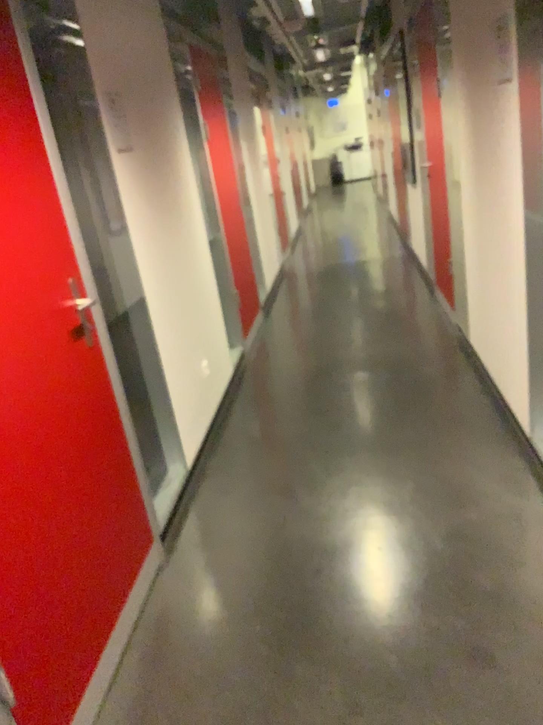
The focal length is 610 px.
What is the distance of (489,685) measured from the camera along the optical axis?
5.29ft

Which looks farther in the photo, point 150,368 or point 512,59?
point 150,368

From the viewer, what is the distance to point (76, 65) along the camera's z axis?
2.27 metres

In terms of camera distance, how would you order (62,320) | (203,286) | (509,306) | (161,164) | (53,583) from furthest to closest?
(203,286), (161,164), (509,306), (62,320), (53,583)

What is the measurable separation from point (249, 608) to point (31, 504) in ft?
2.79

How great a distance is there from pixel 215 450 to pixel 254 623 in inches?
50.1

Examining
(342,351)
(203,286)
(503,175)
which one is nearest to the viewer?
(503,175)

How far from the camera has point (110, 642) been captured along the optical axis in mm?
1863

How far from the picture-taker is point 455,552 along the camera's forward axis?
83.0 inches

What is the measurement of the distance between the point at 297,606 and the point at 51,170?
1.57 m

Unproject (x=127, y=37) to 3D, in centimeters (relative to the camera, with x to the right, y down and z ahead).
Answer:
(-64, -142, 274)

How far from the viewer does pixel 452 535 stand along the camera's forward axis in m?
2.19

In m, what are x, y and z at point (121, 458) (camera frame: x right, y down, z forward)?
(-0.52, 0.37, 2.15)

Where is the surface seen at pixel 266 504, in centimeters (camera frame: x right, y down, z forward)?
(-2, 63, 258)

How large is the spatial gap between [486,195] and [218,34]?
2571 millimetres

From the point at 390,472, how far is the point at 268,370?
1557 mm

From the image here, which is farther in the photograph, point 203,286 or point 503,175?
point 203,286

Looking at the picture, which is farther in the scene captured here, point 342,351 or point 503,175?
point 342,351

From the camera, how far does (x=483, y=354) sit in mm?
3014

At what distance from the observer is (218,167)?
4250 millimetres

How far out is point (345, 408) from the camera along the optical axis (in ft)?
11.0

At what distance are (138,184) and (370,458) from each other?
160 centimetres

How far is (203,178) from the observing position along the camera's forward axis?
3938mm
